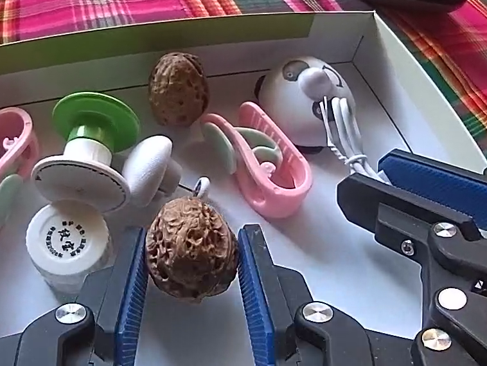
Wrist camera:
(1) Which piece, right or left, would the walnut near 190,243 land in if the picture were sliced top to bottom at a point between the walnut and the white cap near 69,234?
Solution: Right.
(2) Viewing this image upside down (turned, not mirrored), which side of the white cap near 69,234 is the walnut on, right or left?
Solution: Left.
